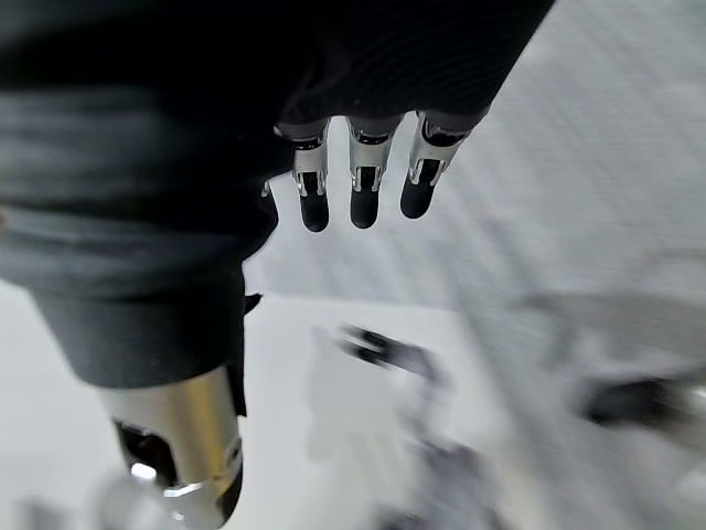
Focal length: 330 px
Query: How far off is pixel (x=421, y=74) from whoever took this picture (m)?
Result: Looking through the camera, pixel (x=421, y=74) is about 0.069m away.
Query: Camera-to-pixel (x=175, y=421) range (m)?
Result: From where the picture was taken, pixel (x=175, y=421) is about 0.065m away.
Query: What's the camera's distance to pixel (x=198, y=478) (m)?
Result: Pixel (x=198, y=478) sits 0.074m from the camera.
